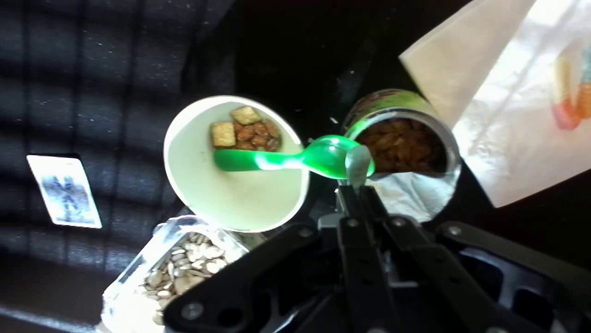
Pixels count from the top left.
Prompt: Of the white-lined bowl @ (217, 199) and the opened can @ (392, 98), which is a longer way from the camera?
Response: The white-lined bowl.

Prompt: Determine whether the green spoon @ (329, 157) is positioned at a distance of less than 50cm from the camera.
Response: Yes.

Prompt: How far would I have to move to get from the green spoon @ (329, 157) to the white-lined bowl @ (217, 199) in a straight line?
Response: 12.0cm.

